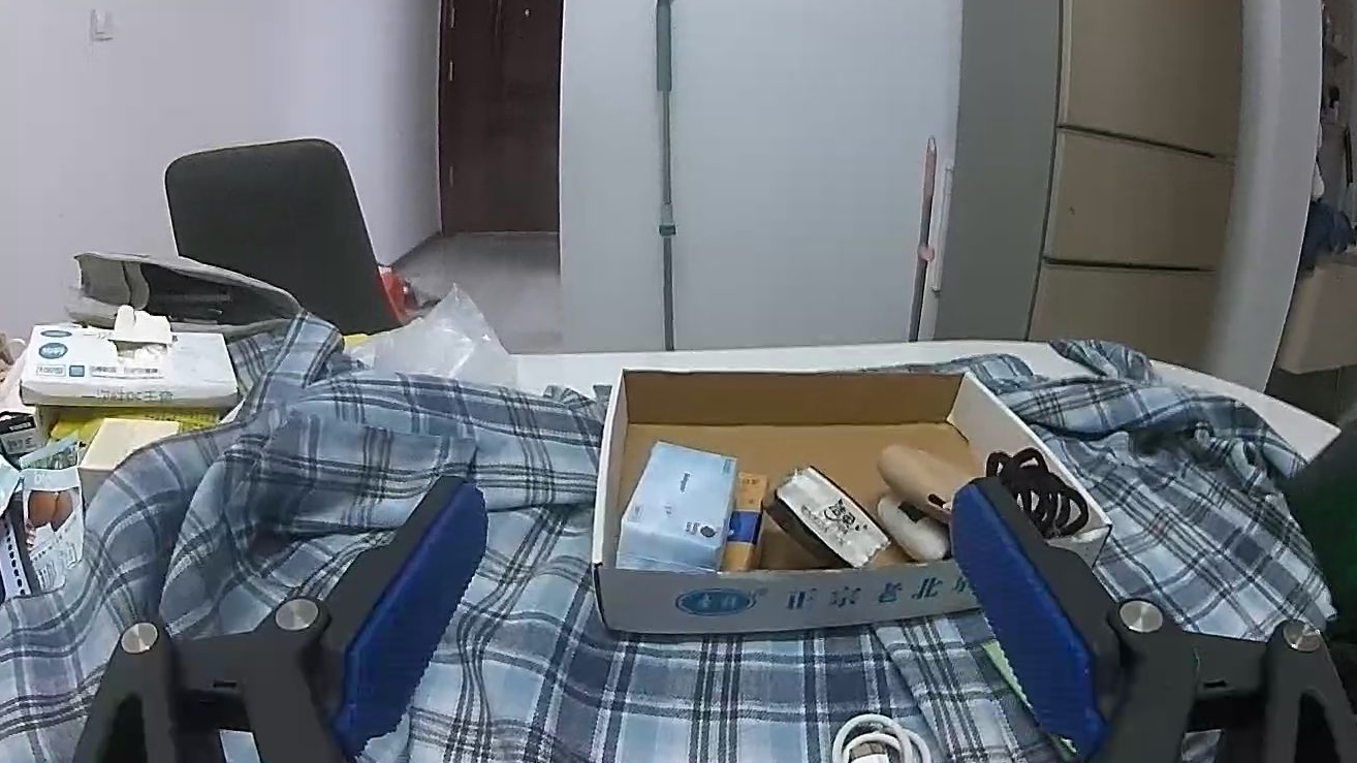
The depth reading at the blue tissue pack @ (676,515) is 252mm.
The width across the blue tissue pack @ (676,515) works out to 42mm.
